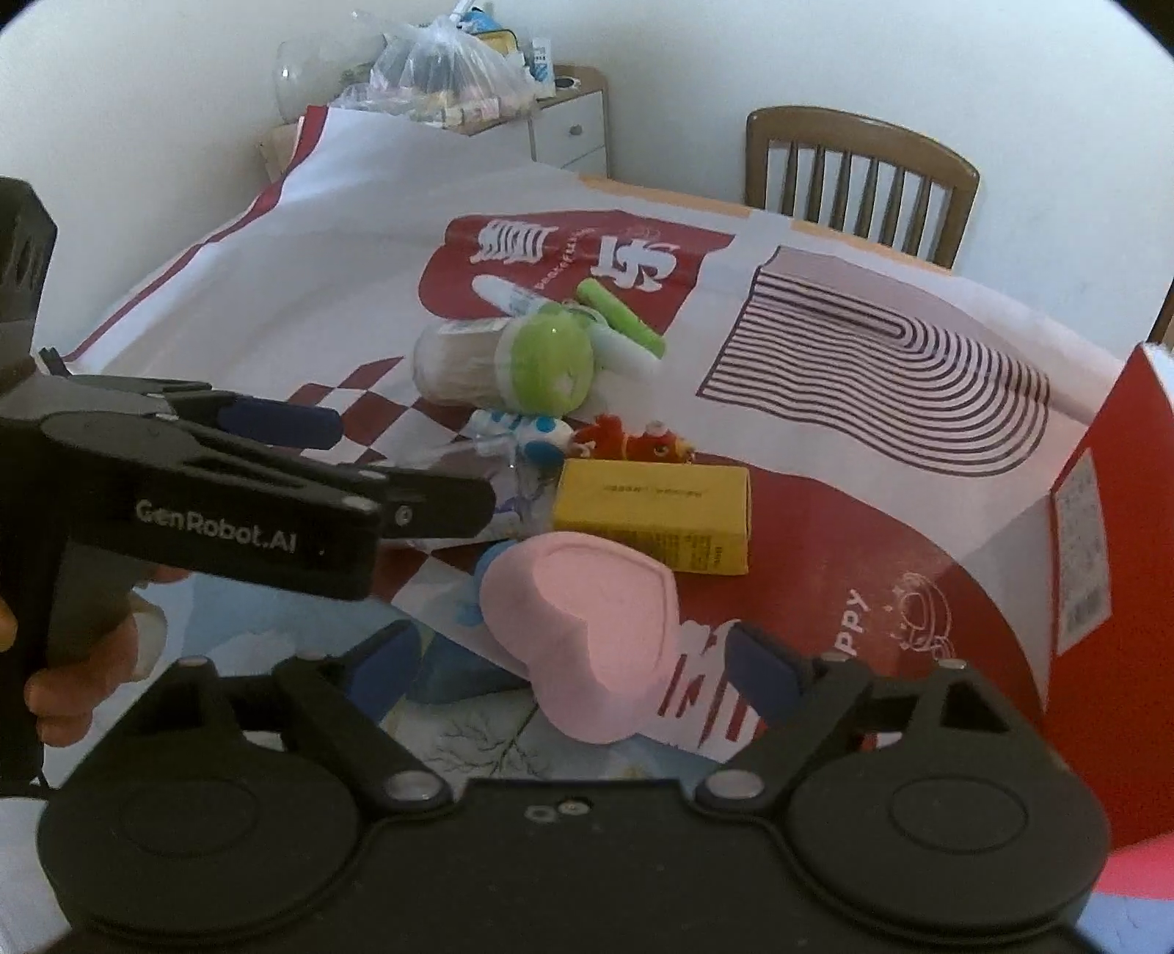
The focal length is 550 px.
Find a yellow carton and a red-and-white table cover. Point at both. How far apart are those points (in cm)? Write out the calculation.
Yellow carton: at (654, 514), depth ≈ 19.3 cm
Red-and-white table cover: at (844, 610), depth ≈ 19.2 cm
Difference in the image plane ≈ 8.6 cm
Depth difference = 19.3 − 19.2 = 0.1 cm
Total distance = √(difference in the image plane² + depth difference²) = √(8.6² + 0.1²) = 8.6 cm
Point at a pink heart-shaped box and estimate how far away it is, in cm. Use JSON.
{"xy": [588, 624], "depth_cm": 12.3}
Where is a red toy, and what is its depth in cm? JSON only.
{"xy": [632, 445], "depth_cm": 22.5}
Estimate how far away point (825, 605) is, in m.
0.194
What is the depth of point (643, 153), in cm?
101.6
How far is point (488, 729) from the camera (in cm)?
18.1
